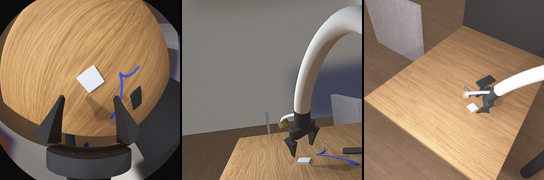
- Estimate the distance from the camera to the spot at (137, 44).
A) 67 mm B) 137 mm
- B) 137 mm
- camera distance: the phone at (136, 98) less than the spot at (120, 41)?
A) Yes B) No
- B) No
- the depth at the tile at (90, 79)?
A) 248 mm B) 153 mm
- B) 153 mm
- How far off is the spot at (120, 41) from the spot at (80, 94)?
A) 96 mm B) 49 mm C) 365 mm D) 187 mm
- D) 187 mm
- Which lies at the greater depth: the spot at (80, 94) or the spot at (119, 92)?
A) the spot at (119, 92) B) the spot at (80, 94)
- A) the spot at (119, 92)
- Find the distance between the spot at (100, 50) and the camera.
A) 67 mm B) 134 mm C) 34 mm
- B) 134 mm
